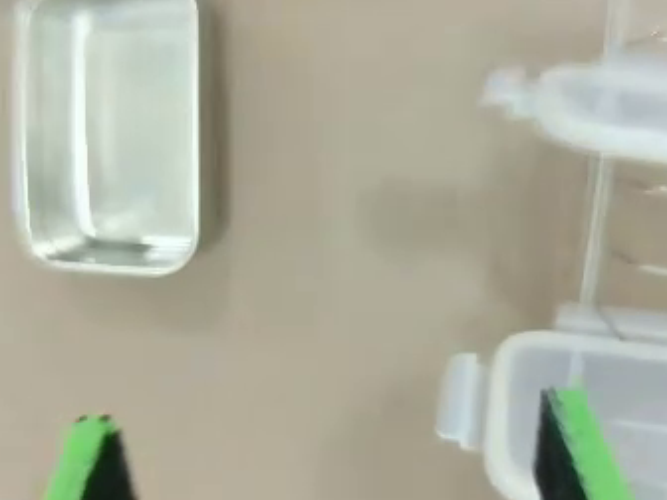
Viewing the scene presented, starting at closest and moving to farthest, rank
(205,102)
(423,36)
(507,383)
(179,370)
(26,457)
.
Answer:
1. (507,383)
2. (423,36)
3. (205,102)
4. (179,370)
5. (26,457)

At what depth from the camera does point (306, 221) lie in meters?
0.455

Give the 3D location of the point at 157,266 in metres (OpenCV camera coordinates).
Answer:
(-0.115, 0.011, 0.465)

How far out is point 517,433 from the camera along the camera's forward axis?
1.085 ft

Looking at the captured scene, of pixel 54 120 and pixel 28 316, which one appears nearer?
pixel 54 120

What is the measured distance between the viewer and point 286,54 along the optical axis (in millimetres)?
440

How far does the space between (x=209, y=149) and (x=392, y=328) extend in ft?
0.537

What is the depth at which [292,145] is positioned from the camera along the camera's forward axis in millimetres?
448

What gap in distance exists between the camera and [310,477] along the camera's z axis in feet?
1.603

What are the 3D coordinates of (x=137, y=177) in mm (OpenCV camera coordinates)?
(-133, -49, 478)

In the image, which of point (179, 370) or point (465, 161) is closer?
point (465, 161)

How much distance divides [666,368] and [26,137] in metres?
0.429

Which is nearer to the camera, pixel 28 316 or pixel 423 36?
pixel 423 36

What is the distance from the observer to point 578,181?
411mm

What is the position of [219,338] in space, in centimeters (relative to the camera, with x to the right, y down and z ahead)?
(-7.8, 6.0, 48.5)

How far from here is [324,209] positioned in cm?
45.1

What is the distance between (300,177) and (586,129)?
0.719 feet

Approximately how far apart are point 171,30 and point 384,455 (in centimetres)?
31.5

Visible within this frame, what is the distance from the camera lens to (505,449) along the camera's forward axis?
319mm

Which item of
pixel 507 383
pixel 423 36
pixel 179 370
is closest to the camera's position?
pixel 507 383

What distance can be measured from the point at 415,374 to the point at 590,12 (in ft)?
0.816

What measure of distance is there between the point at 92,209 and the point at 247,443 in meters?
0.198

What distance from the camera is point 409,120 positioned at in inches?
16.90
